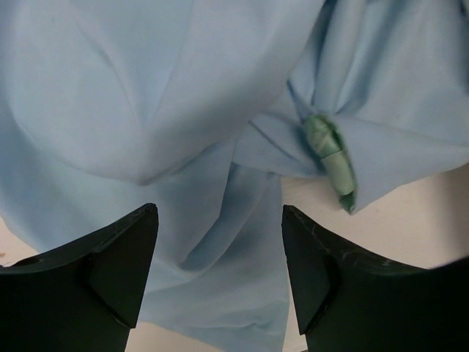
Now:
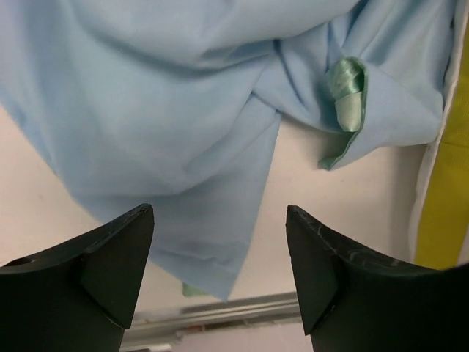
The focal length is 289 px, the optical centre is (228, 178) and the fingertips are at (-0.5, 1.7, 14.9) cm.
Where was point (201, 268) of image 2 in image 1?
[242, 337]
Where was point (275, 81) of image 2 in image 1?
[254, 146]
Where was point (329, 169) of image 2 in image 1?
[350, 212]
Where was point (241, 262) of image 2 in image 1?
[285, 320]
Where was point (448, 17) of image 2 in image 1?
[452, 4]
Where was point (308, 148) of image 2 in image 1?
[322, 190]
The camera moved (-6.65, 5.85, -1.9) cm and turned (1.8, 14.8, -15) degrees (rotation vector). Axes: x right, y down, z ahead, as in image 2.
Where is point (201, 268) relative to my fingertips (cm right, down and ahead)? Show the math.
In image 1: (242, 337)
Lens distortion: small
With the camera's turn undone = (242, 337) rotated by (-1.8, -14.8, 15) degrees = (121, 344)
Shift in x = 121 - 201 = -80 px
Pixels from centre = 121 - 228 = -107 px
Depth = (focal length × move right - pixels from centre × move ahead) / shift = (289 × (-6.65) - (-107) × (-1.9)) / (-80) = (-1921.85 - 203.3) / (-80) = -2125.15 / (-80) = 26.6 cm
Right of the camera = (x - centre x) × depth / focal length = (201 - 228) × 26.6 / 289 = -2.5 cm
Down from the camera = (y - centre y) × depth / focal length = (268 - 178) × 26.6 / 289 = 8.3 cm
From the fingertips = (right, down, depth) - fingertips = (-2.5, 8.3, 26.6) - (-0.5, 1.7, 14.9) = (-2.0, 6.6, 11.7) cm
Between the fingers? no
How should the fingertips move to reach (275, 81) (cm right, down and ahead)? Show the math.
In image 1: (254, 146)
Lens distortion: small
With the camera's turn undone = (254, 146) rotated by (-1.8, -14.8, 15) degrees = (186, 153)
Shift in x = 186 - 275 = -89 px
Pixels from centre = 186 - 228 = -42 px
Depth = (focal length × move right - pixels from centre × move ahead) / shift = (289 × (-6.65) - (-42) × (-1.9)) / (-89) = (-1921.85 - 79.8) / (-89) = -2001.65 / (-89) = 22.5 cm
Right of the camera ≈ 3.6 cm
Down from the camera ≈ -7.7 cm
From the fingertips = (right, down, depth) - fingertips = (3.6, -7.7, 22.5) - (-0.5, 1.7, 14.9) = (4.1, -9.4, 7.6) cm
Between the fingers? no
